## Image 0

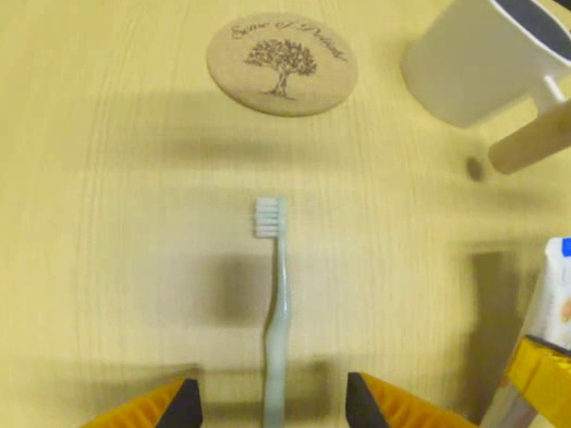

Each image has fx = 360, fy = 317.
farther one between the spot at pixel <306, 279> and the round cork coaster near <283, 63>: The round cork coaster near <283, 63>
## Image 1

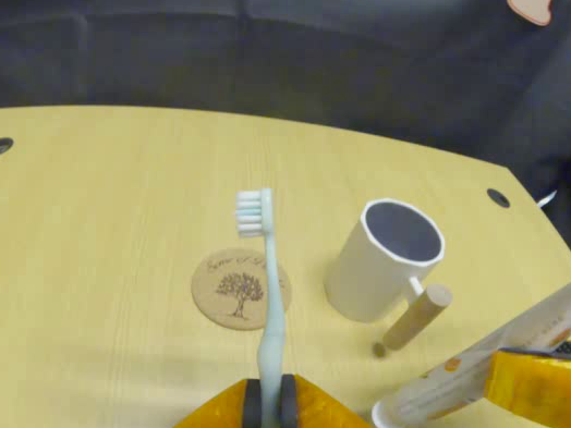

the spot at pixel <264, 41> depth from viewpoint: 64.7cm
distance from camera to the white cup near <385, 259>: 27.5cm
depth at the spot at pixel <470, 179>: 68.7cm
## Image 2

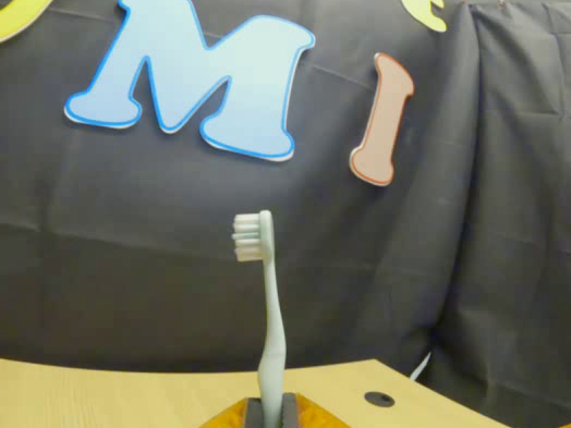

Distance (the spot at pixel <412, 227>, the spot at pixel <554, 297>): 47.1cm
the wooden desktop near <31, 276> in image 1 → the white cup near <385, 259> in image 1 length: 34.8cm
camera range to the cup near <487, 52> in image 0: 14.8cm
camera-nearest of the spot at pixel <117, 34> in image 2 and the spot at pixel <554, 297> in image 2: The spot at pixel <117, 34> in image 2
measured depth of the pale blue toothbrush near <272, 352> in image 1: 13.1cm
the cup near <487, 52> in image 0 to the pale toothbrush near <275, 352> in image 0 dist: 21.5cm
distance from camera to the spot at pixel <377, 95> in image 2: 83.0cm
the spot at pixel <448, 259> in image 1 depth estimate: 44.8cm
